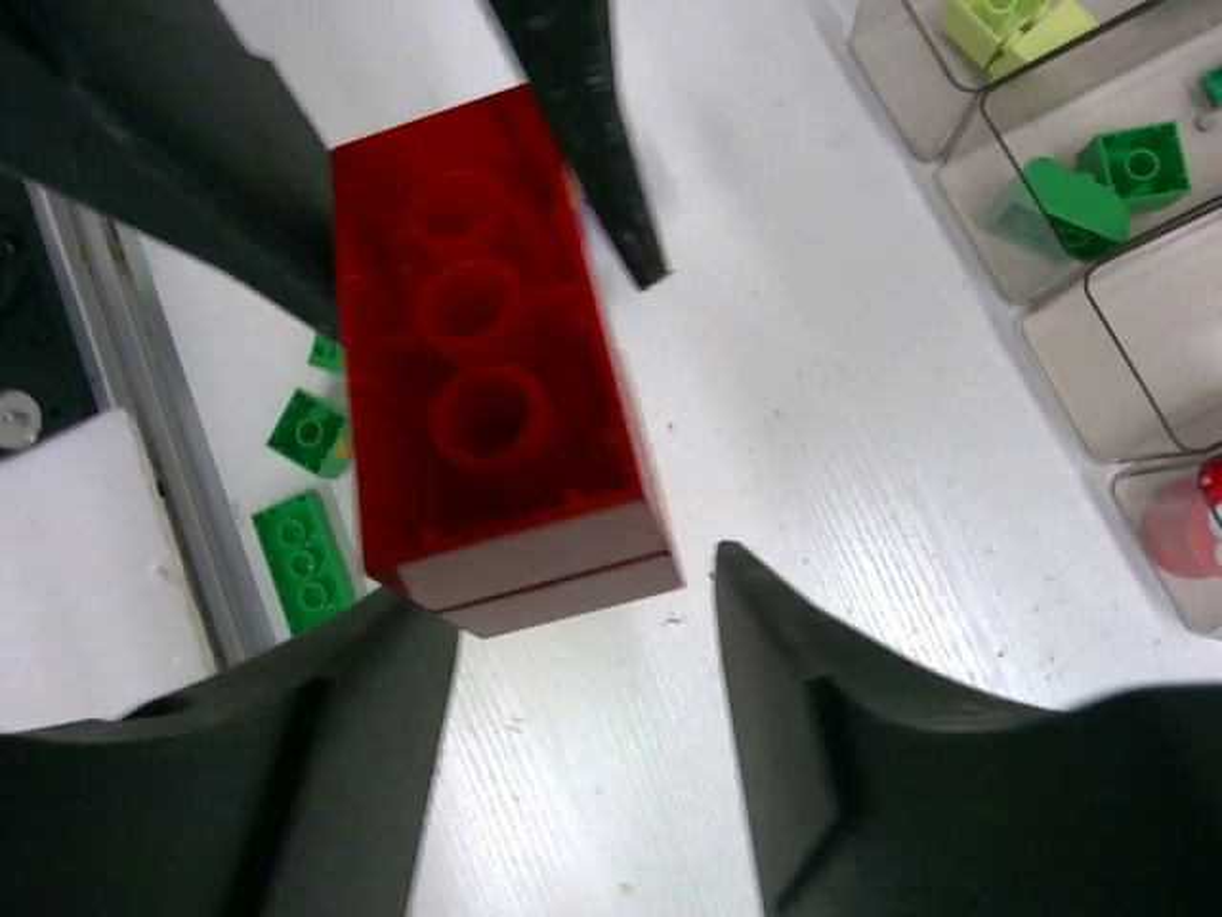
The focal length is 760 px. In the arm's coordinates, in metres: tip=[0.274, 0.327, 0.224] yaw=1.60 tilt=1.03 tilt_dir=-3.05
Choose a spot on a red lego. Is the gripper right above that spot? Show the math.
Red lego: pixel (510, 507)
Where the gripper would land: (588, 561)
Offset right in the picture ≈ -0.001 m
Offset up in the picture ≈ 0.006 m
Picture right, in the arm's axes = (cos(yaw), sin(yaw)) = (cos(1.60), sin(1.60)) = (-0.029, 1.000)
Picture up, in the arm's axes = (-sin(yaw), cos(yaw)) = (-1.000, -0.029)
Move = offset right * picture right + offset up * picture up = -0.001 * (-0.029, 1.000) + 0.006 * (-1.000, -0.029) = (-0.006, -0.001) m
New position = tip + move = (0.274, 0.327) + (-0.006, -0.001) = (0.268, 0.326) m
Distance to move = sqrt((-0.006)^2 + (-0.001)^2) = 0.006 m
Lined up (within 0.02 m)? 0.006 < 0.02, so yes
